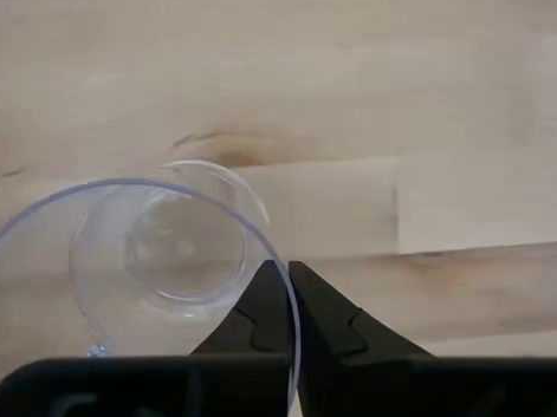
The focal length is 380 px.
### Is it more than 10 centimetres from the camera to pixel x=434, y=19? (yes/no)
Yes.

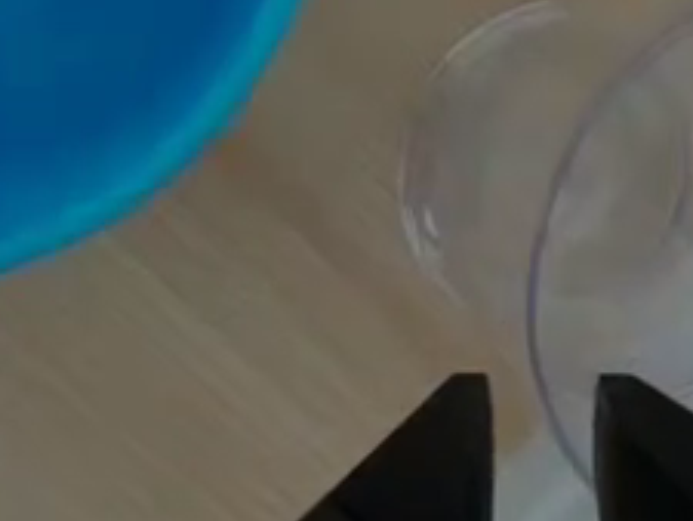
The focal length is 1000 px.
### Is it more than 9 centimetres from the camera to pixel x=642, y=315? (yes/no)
Yes.

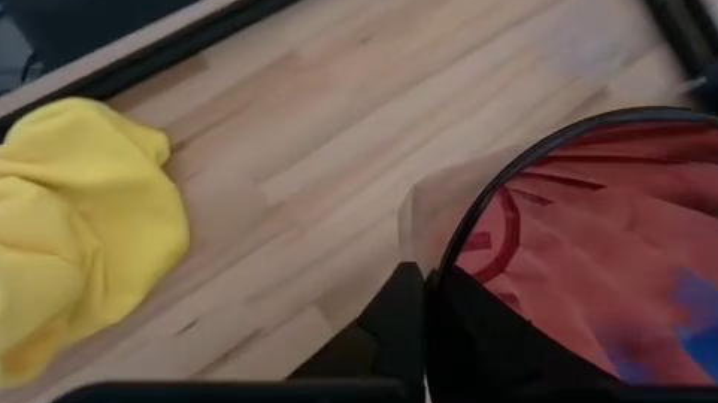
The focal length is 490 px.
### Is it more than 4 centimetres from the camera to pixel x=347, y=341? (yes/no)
Yes.

